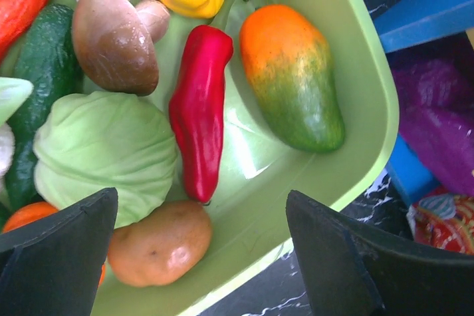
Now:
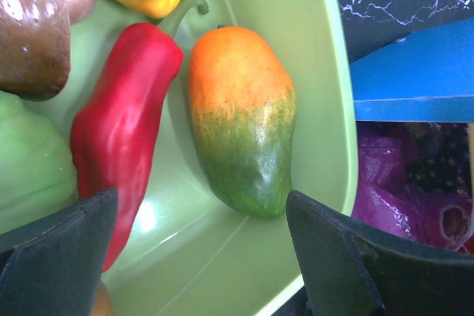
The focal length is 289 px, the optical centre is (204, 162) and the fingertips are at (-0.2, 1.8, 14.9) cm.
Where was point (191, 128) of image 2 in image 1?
[252, 90]
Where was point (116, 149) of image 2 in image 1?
[196, 115]
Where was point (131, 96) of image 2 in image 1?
[199, 78]
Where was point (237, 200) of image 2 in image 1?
[294, 140]
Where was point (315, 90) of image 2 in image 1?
[341, 36]
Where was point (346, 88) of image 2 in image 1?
[367, 27]
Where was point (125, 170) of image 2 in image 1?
[205, 129]
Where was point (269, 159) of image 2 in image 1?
[311, 103]
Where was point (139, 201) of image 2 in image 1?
[220, 150]
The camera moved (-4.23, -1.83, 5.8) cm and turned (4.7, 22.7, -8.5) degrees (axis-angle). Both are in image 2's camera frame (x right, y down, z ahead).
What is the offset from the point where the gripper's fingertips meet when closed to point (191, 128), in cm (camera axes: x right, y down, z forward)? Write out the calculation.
In image 1: (252, 90)
Lens distortion: small
Corrected for the turn = (252, 90) rotated by (-4.7, -22.7, 8.5) degrees = (145, 114)
Shift in x = 145 - 191 = -46 px
Pixels from centre = 145 - 204 = -59 px
Depth = (focal length * move right - pixels from centre * move ahead) / shift = (289 * (-4.23) - (-59) * 5.8) / (-46) = (-1222.47 - (-342.2)) / (-46) = -880.27 / (-46) = 19.1 cm
Right of the camera = (x - centre x) * depth / focal length = (191 - 204) * 19.1 / 289 = -0.9 cm
Down from the camera = (y - centre y) * depth / focal length = (128 - 162) * 19.1 / 289 = -2.2 cm
From the fingertips = (right, down, depth) - fingertips = (-0.9, -2.2, 19.1) - (-0.2, 1.8, 14.9) = (-0.7, -4.0, 4.2) cm
Between the fingers? no
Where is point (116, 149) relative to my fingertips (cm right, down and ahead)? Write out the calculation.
In image 1: (196, 115)
Lens distortion: small
Corrected for the turn = (196, 115) rotated by (-4.7, -22.7, 8.5) degrees = (81, 126)
Shift in x = 81 - 116 = -35 px
Pixels from centre = 81 - 204 = -123 px
Depth = (focal length * move right - pixels from centre * move ahead) / shift = (289 * (-4.23) - (-123) * 5.8) / (-35) = (-1222.47 - (-713.4)) / (-35) = -509.07 / (-35) = 14.5 cm
Right of the camera = (x - centre x) * depth / focal length = (116 - 204) * 14.5 / 289 = -4.4 cm
Down from the camera = (y - centre y) * depth / focal length = (149 - 162) * 14.5 / 289 = -0.7 cm
From the fingertips = (right, down, depth) - fingertips = (-4.4, -0.7, 14.5) - (-0.2, 1.8, 14.9) = (-4.2, -2.5, -0.4) cm
Between the fingers? no
